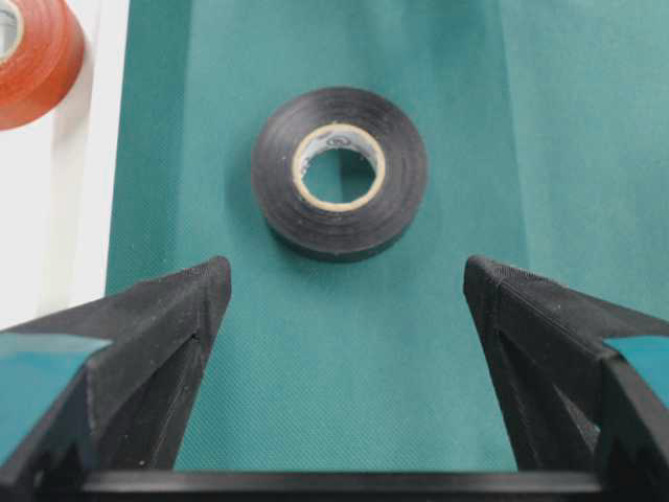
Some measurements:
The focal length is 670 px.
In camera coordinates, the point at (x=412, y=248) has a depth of 271 mm.
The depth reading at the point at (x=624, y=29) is 296 mm.
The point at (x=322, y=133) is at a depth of 266 mm.
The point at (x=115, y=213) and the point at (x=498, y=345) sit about 188 mm from each other.
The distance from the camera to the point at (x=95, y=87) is 248 mm.
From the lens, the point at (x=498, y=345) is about 140 mm away.
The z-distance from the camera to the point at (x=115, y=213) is 277 mm.
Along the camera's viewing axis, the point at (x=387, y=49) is 296 mm out.
